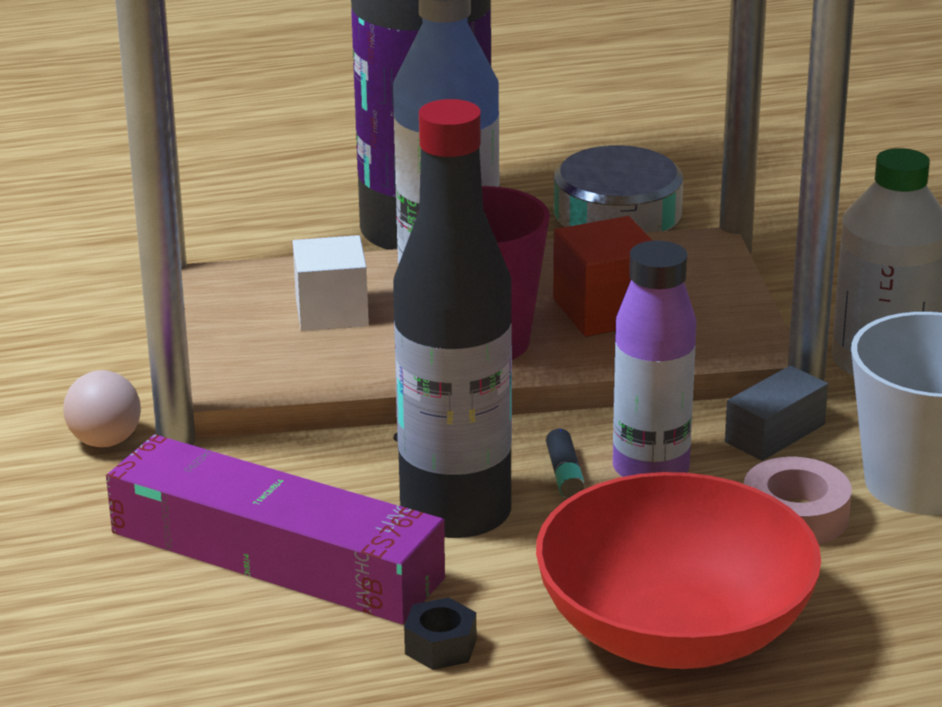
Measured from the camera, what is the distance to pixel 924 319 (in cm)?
123.6

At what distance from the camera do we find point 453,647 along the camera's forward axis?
1.101 m

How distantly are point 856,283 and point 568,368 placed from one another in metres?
0.172

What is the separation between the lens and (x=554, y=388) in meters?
1.300

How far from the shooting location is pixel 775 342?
4.391 ft

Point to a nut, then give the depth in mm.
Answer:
(440,633), 1101 mm

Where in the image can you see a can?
[618,188]

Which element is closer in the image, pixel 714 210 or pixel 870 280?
pixel 870 280

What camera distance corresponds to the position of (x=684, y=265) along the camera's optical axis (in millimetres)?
1188

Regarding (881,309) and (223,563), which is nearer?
(223,563)

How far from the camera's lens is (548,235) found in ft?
4.911

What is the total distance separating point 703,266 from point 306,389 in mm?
278

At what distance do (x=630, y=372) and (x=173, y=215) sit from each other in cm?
25.6

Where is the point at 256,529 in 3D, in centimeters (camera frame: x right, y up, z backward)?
(-10.8, -8.9, -115.2)

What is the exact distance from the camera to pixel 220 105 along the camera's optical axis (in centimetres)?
168.1

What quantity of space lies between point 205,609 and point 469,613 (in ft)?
0.450

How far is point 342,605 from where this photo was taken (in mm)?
1148

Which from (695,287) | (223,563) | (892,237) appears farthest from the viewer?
(695,287)

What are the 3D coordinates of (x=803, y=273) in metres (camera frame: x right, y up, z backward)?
(0.186, 0.045, -1.274)
